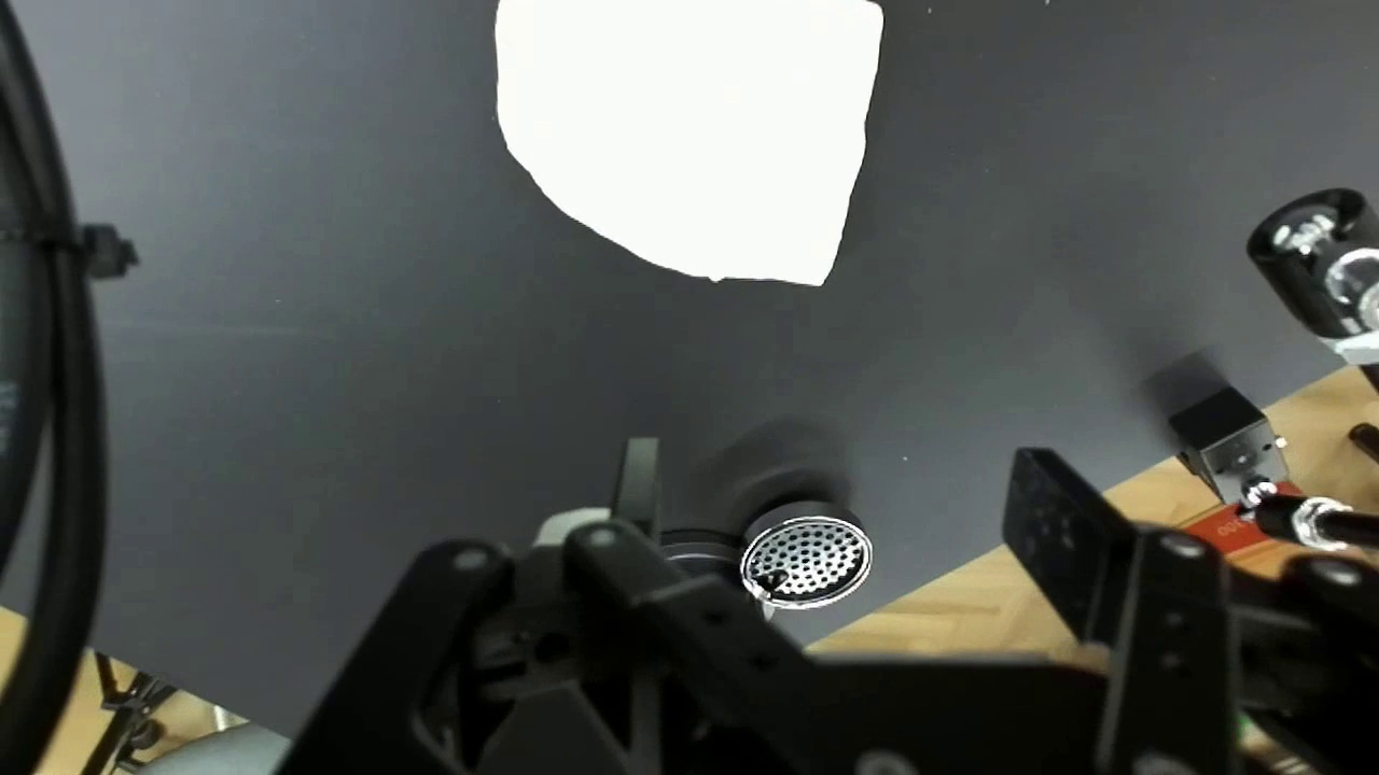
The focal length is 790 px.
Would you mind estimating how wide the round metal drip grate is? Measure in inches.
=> Around 3.5 in, I'd say.
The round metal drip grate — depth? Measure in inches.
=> I'd estimate 21.3 in.
